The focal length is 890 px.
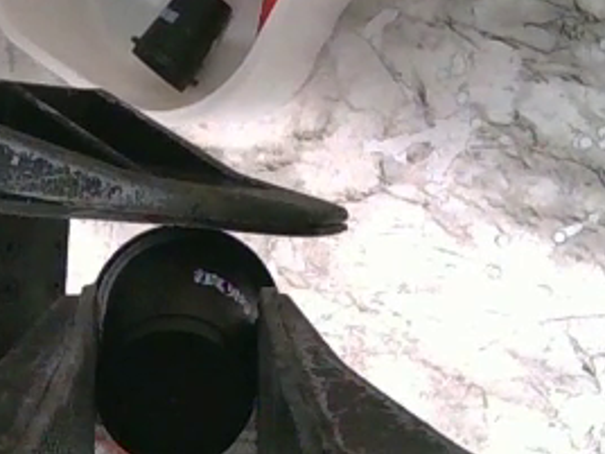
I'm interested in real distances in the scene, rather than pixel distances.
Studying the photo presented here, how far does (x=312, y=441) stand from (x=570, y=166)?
0.274 m

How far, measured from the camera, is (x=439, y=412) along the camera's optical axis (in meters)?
0.355

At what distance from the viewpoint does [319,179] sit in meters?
0.384

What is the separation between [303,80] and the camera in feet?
1.256

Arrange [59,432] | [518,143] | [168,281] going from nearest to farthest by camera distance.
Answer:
1. [59,432]
2. [168,281]
3. [518,143]

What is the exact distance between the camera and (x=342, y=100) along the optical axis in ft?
1.254

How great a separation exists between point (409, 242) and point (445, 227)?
0.052 ft

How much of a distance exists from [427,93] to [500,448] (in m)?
0.140

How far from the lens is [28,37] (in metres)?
0.378

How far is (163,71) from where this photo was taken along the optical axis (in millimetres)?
387

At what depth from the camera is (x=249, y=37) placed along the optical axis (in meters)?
0.400

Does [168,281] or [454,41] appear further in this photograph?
[454,41]

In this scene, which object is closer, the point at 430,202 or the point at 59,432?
the point at 59,432

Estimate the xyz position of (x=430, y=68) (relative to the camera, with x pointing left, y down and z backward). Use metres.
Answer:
(-0.051, -0.064, -0.366)

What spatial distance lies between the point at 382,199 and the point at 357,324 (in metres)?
0.052

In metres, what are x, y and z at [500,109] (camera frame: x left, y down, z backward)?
(-0.075, -0.045, -0.353)

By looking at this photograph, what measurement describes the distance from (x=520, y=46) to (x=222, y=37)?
0.133 meters

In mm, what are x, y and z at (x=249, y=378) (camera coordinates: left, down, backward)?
(8, 23, -137)

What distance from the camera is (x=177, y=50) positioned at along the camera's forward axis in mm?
383

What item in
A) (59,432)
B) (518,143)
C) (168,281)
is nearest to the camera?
(59,432)

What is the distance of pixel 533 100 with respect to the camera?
1.140 ft
